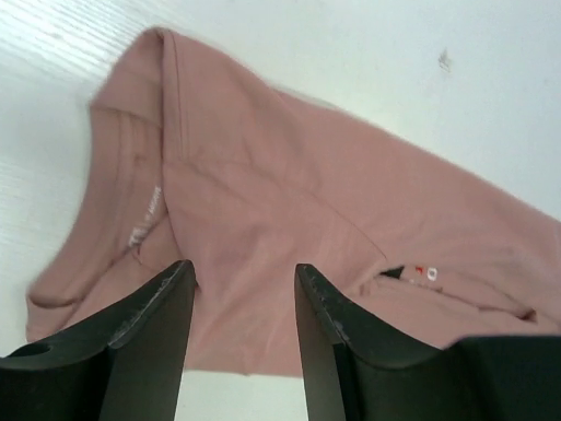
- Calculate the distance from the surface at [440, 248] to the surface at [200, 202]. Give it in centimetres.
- About 25.5 cm, straight-line.
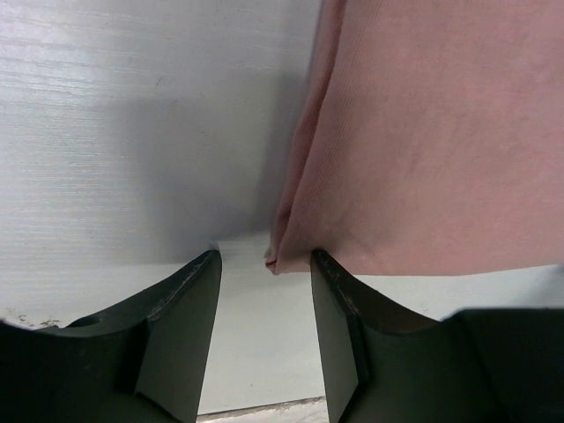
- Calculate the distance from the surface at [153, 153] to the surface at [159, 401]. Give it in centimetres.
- About 7.2 cm, straight-line.
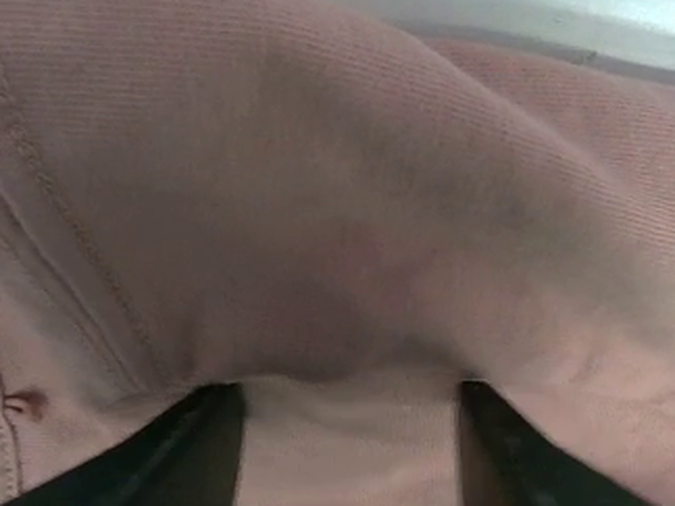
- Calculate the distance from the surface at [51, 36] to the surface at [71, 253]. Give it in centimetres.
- About 2.9 cm, straight-line.
